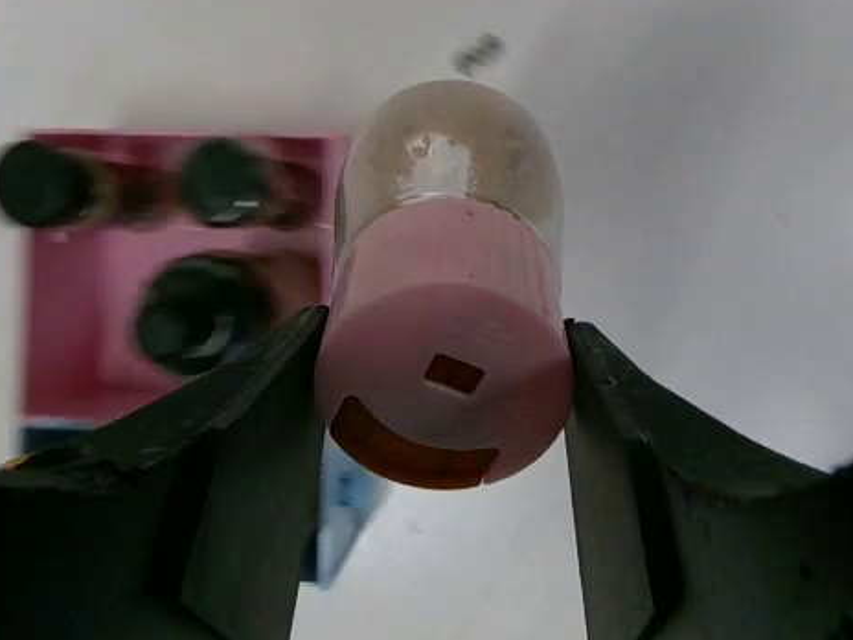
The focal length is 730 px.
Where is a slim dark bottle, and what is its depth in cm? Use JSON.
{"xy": [48, 186], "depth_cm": 32.3}
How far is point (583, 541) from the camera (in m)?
0.12
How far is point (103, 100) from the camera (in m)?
0.43
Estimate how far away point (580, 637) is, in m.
0.41
